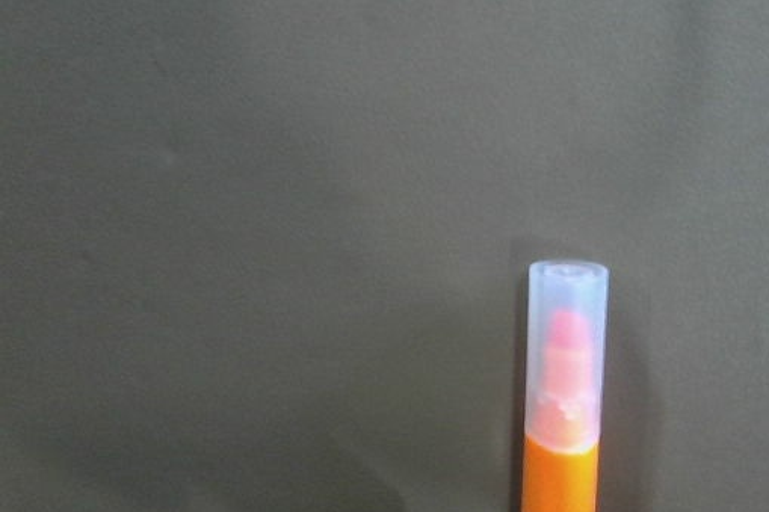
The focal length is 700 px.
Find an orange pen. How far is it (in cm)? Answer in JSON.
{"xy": [568, 289], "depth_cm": 13.6}
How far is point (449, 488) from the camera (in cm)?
15.3
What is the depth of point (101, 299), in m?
0.149
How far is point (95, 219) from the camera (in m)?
0.147
